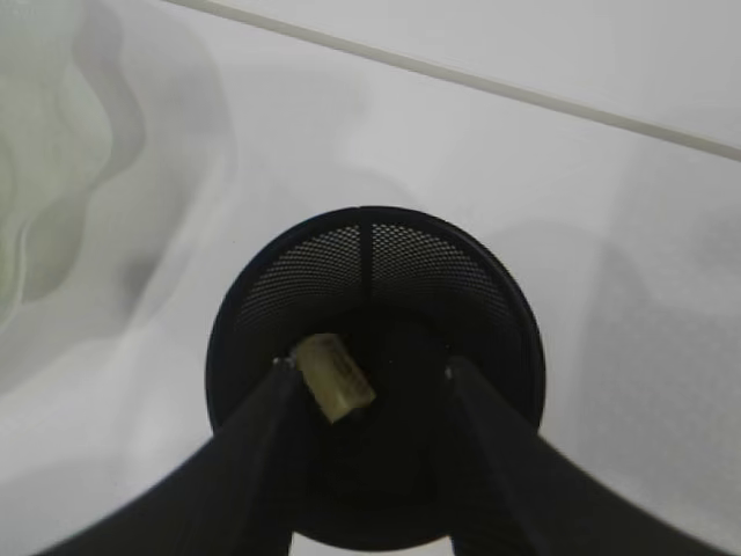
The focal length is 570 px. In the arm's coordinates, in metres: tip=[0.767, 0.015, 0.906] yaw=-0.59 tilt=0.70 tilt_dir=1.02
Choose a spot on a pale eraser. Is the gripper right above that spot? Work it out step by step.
Pale eraser: at (335, 374)
Spot straight below the gripper: (371, 392)
Error right in the picture ≈ -0.014 m
Error up in the picture ≈ 0.006 m
Picture right, in the arm's axes = (cos(yaw), sin(yaw)) = (cos(-0.59), sin(-0.59)) = (0.831, -0.556)
Picture up, in the arm's axes = (-sin(yaw), cos(yaw)) = (0.556, 0.831)
Move = error right × picture right + error up × picture up = -0.014 × (0.831, -0.556) + 0.006 × (0.556, 0.831) = (-0.008, 0.013) m
Goal = tip + move = (0.767, 0.015) + (-0.008, 0.013) = (0.759, 0.028) m
Length of the move = √((-0.008)² + 0.013²) = 0.015 m
Lined up (within 0.02 m)? 0.015 < 0.02, so yes
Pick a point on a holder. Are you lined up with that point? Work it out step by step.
Holder: at (371, 225)
Spot straight below the gripper: (371, 392)
Error right in the picture ≈ 0.001 m
Error up in the picture ≈ 0.043 m
Picture right, in the arm's axes = (cos(yaw), sin(yaw)) = (cos(-0.59), sin(-0.59)) = (0.831, -0.556)
Picture up, in the arm's axes = (-sin(yaw), cos(yaw)) = (0.556, 0.831)
Move = error right × picture right + error up × picture up = 0.001 × (0.831, -0.556) + 0.043 × (0.556, 0.831) = (0.025, 0.035) m
Goal = tip + move = (0.767, 0.015) + (0.025, 0.035) = (0.792, 0.050) m
Length of the move = √(0.025² + 0.035²) = 0.043 m
Lined up (within 0.02 m)? 0.043 ≥ 0.02, so no
